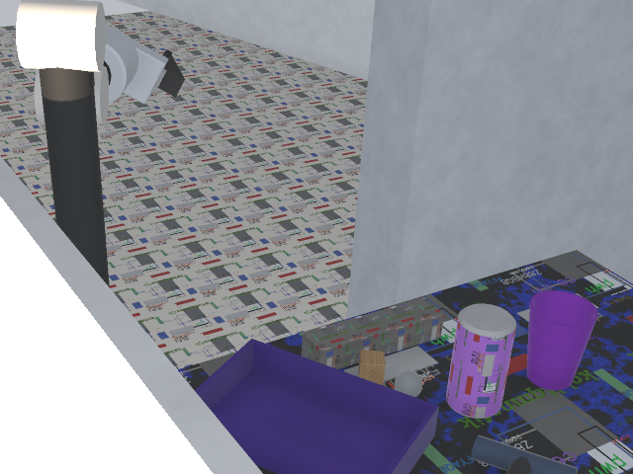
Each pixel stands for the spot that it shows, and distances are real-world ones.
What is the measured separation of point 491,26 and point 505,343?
1.047 meters

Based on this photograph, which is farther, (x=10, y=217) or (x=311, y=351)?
(x=311, y=351)

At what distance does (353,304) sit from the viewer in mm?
2386

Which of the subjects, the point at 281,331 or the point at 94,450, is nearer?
the point at 94,450

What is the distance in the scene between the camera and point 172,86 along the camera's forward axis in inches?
44.68

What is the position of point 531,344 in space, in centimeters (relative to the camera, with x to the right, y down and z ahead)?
(26.1, 13.0, 123.1)

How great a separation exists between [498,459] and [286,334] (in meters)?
1.816

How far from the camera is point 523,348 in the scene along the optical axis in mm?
1319

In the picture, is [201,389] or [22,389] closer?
[22,389]

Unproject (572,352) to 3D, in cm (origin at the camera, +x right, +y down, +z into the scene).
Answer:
(30.4, 13.7, 120.7)

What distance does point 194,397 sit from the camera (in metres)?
0.508

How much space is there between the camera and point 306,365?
119.3 cm

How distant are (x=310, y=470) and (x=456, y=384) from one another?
0.218m

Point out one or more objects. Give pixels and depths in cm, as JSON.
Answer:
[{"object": "tray", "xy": [316, 415], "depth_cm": 116.6}, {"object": "can", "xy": [480, 360], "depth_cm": 114.1}, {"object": "cup", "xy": [556, 340], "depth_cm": 119.8}, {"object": "box", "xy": [373, 334], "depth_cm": 125.8}]

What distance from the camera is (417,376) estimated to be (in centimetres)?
119.8

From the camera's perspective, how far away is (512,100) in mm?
2149

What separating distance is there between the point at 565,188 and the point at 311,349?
1.301 metres

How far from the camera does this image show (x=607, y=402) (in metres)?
1.227
